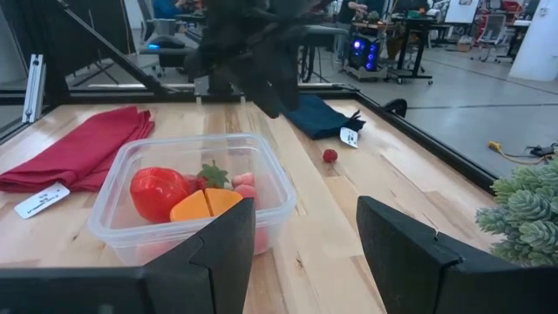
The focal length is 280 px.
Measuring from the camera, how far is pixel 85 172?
1.237 feet

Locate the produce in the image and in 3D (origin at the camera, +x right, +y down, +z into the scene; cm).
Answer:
(159, 192), at (-12.3, 3.5, 28.7)

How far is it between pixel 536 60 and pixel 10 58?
6.729 meters

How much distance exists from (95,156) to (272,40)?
32.4cm

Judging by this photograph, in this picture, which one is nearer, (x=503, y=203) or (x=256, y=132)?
(x=503, y=203)

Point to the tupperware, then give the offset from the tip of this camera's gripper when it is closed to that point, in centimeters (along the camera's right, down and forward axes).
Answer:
[261, 166], offset (-3.3, -0.9, 23.2)

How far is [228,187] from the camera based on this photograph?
34.3 cm

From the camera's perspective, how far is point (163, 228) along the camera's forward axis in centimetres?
21.2

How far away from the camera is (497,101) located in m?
3.674

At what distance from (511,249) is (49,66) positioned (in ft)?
2.665

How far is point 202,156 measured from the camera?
36.6 cm

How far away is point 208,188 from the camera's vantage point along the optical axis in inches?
11.98

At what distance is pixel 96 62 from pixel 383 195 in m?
0.711

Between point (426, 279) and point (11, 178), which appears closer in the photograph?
point (426, 279)

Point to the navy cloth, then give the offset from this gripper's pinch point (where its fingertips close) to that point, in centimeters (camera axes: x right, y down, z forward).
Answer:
(322, 115), offset (7.9, -10.9, 49.1)

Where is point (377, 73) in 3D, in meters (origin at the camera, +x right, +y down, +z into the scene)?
(1.462, -1.276, 4.252)

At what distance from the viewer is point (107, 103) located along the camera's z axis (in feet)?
2.144

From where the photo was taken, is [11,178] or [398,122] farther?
[398,122]

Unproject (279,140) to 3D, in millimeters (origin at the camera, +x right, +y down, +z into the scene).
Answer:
(-1, -32, 524)

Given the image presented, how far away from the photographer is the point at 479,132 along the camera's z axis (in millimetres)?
2771
